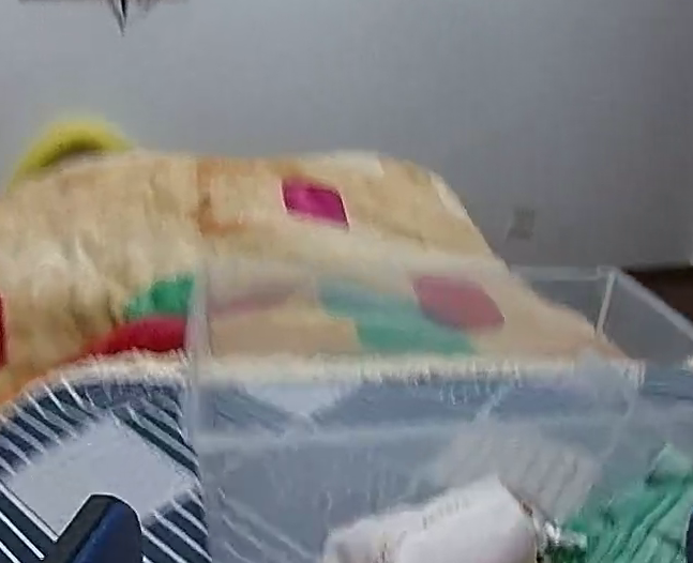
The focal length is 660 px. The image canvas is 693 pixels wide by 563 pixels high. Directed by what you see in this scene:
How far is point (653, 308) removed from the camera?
343 millimetres

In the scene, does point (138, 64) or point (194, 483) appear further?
point (138, 64)

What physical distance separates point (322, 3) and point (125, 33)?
1.580ft

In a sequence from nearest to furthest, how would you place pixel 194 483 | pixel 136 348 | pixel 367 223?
pixel 194 483 → pixel 136 348 → pixel 367 223

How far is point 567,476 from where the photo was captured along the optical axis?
0.243 m

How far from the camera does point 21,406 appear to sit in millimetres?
338

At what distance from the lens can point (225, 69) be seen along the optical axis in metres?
1.516

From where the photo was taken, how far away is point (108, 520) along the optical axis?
0.325 feet

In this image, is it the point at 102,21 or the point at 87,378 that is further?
the point at 102,21

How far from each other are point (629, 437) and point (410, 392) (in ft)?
0.521

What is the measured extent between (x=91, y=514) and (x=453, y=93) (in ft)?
5.766

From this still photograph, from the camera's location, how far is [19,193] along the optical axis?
80.9cm

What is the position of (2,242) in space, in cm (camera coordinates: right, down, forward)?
(-40.6, -5.0, 70.1)

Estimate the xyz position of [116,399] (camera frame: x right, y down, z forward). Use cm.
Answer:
(-12.9, 6.4, 34.7)

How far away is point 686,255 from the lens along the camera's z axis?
2.291 m

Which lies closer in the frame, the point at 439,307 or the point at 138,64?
the point at 439,307

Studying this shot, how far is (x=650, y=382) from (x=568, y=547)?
175 millimetres

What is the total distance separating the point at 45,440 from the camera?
30.6cm

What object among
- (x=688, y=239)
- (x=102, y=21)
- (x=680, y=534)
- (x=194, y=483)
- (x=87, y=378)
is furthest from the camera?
(x=688, y=239)

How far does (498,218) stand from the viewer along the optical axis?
1945mm

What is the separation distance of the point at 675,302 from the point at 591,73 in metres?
0.877

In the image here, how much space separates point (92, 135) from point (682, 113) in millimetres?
1854

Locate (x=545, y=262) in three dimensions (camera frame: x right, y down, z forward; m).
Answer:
(0.645, -0.065, 2.076)
